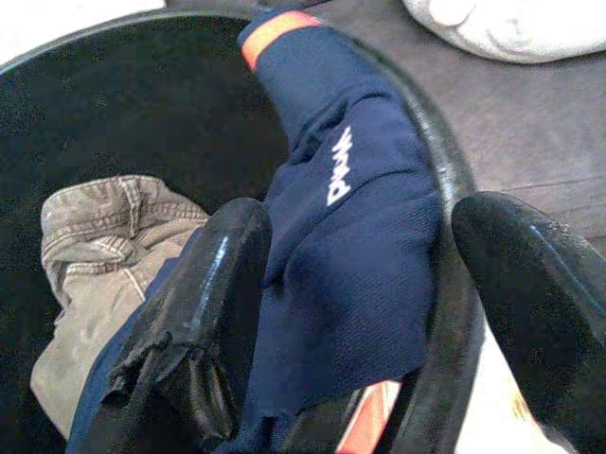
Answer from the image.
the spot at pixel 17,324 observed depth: 29 cm.
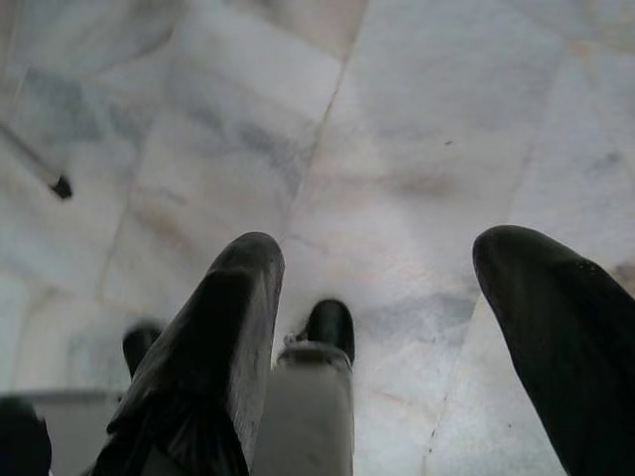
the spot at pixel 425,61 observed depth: 60 cm.
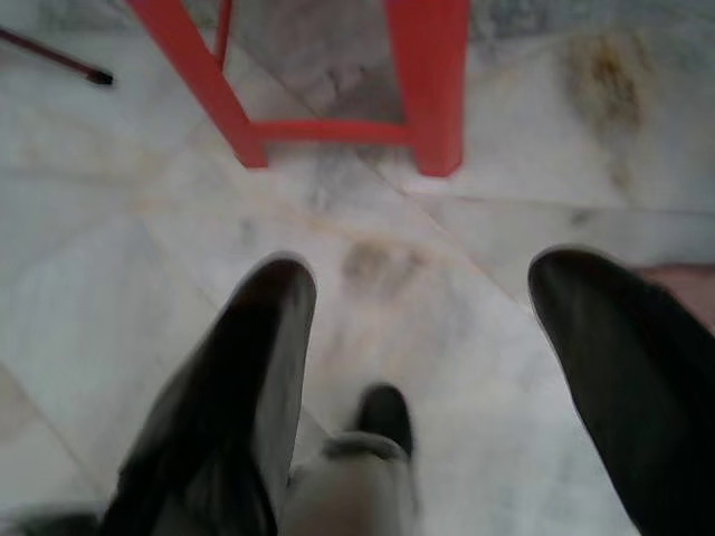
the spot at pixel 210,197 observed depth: 70 cm.
